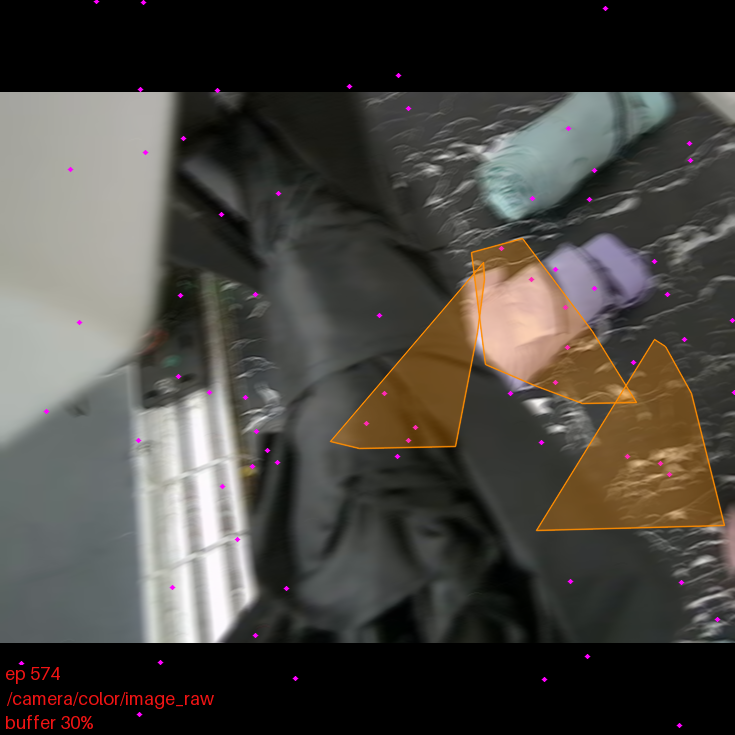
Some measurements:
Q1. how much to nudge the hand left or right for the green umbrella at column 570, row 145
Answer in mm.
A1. right by 100

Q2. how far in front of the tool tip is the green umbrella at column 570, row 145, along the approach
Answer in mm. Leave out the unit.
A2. 305

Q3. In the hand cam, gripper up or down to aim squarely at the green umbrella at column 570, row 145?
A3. up

